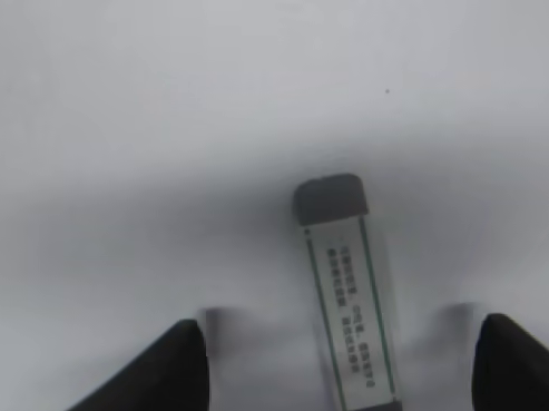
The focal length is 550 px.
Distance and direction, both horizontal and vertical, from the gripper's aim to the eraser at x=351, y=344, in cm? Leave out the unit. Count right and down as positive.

0.1, -0.5

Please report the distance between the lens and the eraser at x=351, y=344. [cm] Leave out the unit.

11.8

